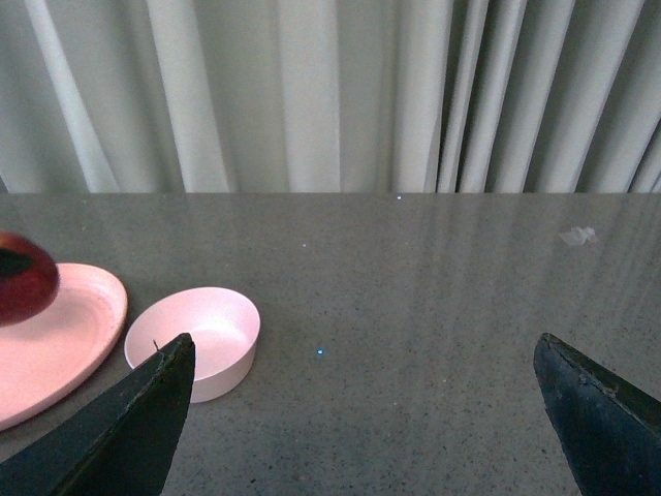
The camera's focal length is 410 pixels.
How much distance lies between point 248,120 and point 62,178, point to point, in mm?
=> 377 mm
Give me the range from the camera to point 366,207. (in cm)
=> 69.0 cm
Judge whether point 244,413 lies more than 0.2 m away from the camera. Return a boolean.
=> True
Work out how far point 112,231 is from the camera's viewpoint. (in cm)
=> 61.6 cm
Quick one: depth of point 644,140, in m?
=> 0.637 m
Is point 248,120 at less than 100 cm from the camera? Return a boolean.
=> True
